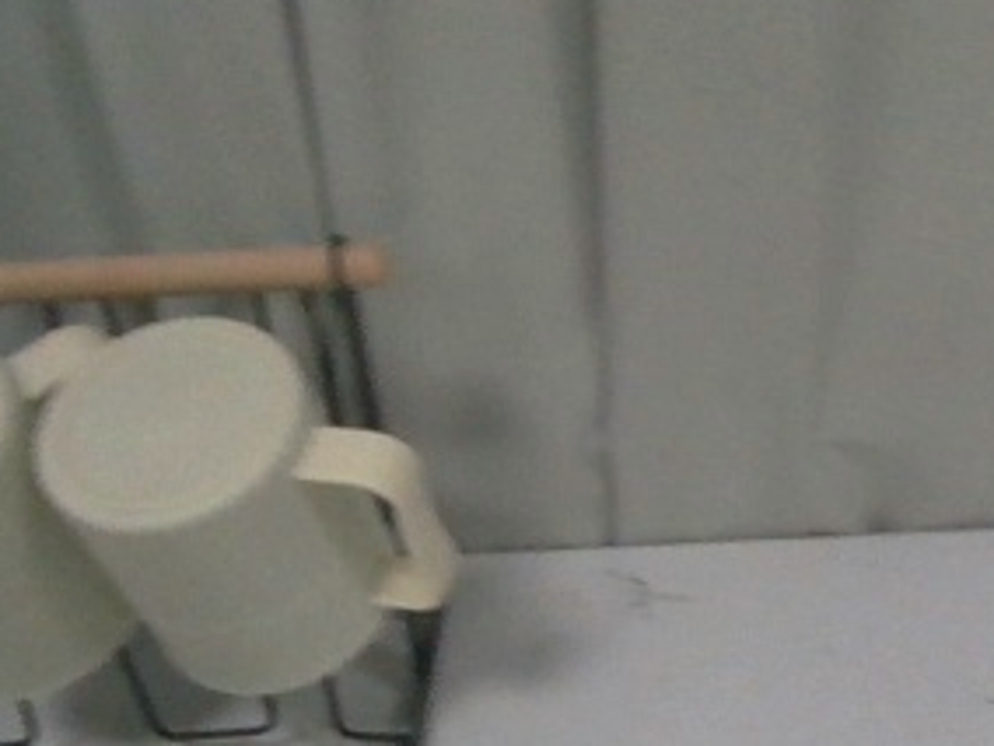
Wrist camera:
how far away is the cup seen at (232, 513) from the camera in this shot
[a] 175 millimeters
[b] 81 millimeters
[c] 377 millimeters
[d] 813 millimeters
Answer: [c] 377 millimeters
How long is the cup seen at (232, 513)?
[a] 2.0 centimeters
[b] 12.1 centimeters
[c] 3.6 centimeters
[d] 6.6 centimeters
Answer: [b] 12.1 centimeters
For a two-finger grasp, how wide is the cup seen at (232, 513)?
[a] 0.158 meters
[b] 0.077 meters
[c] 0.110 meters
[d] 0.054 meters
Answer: [b] 0.077 meters
